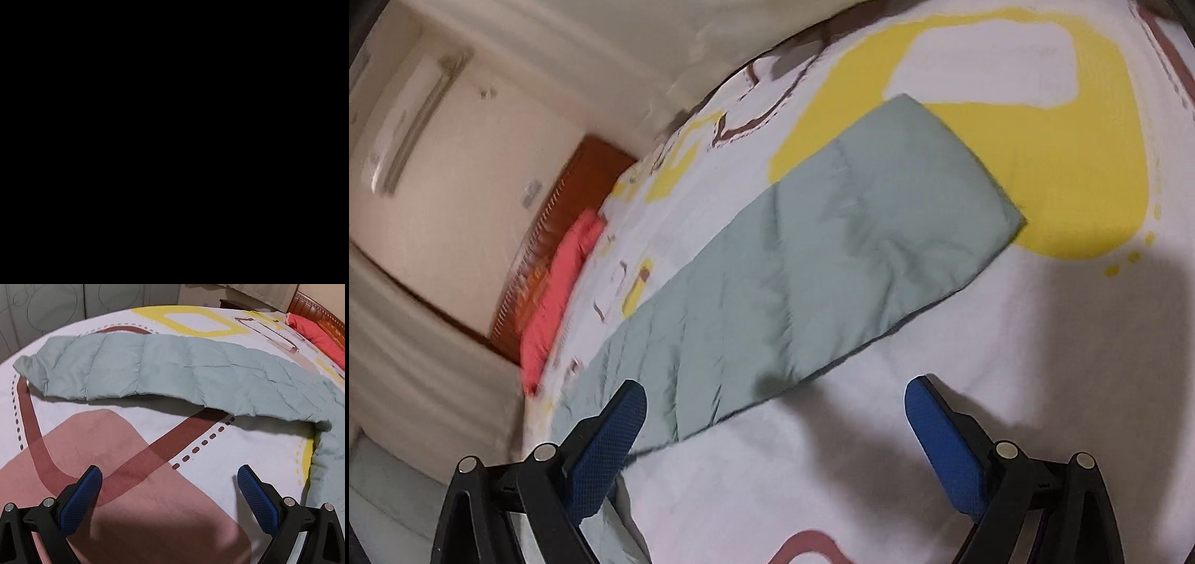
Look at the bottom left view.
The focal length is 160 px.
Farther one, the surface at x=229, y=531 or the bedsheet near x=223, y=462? bedsheet near x=223, y=462
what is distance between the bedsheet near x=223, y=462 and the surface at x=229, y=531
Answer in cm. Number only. 5.4
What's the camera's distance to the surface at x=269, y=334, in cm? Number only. 42.2
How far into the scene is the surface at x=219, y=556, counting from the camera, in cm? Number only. 7.9
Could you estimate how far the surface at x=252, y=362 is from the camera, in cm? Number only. 19.8
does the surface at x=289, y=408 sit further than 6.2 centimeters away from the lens yes
